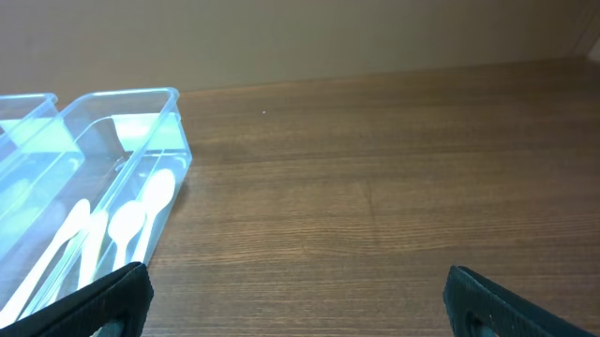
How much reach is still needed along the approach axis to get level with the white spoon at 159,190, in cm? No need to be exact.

24cm

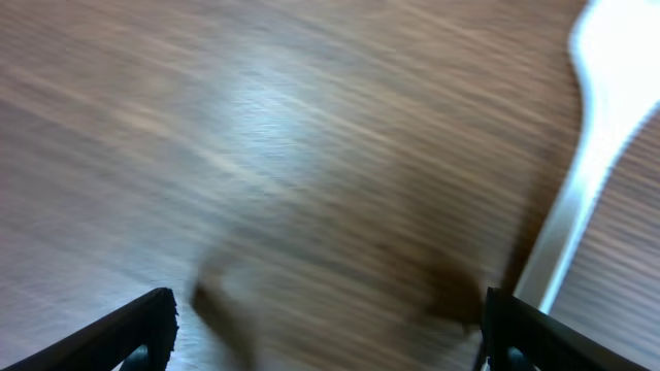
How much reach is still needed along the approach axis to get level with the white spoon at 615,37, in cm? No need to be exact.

3cm

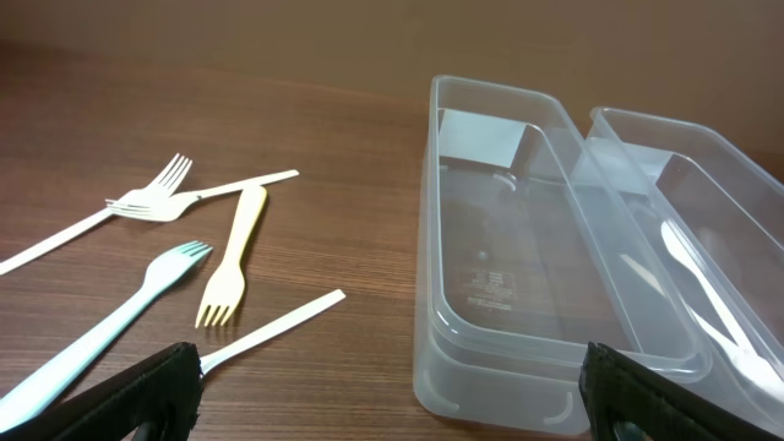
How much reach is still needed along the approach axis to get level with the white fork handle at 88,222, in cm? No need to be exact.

21cm

